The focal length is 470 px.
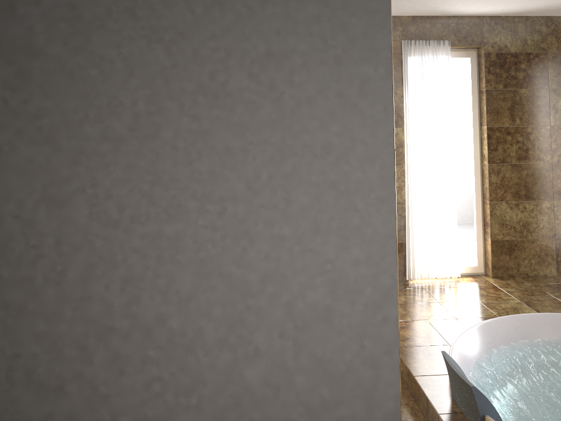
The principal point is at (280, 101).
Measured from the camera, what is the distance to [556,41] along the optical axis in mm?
4620

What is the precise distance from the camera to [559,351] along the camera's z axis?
284 centimetres

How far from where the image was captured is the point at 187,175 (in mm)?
575

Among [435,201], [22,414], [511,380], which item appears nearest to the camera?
[22,414]

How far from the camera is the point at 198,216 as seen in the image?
0.57 metres

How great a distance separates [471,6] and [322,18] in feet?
13.3

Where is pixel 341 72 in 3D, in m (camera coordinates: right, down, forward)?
(0.08, -0.04, 0.59)

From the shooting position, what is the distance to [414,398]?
251cm

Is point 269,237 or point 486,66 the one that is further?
point 486,66

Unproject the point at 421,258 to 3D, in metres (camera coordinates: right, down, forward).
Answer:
(1.30, 1.45, 4.36)

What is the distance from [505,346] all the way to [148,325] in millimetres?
3099

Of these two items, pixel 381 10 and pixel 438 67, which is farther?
pixel 438 67

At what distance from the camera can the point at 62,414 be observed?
552 mm

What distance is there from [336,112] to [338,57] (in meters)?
0.07

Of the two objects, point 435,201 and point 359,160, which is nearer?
point 359,160

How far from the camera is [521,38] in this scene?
4.60 meters

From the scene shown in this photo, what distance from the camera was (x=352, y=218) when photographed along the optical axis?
0.58m

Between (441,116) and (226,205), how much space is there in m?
4.24

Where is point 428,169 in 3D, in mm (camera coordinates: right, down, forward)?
(1388, 633, 4436)

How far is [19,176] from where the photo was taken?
0.56 meters

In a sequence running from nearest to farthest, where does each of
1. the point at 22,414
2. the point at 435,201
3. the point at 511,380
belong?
the point at 22,414, the point at 511,380, the point at 435,201

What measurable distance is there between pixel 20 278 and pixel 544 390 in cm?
281

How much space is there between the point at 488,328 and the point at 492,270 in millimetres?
1661
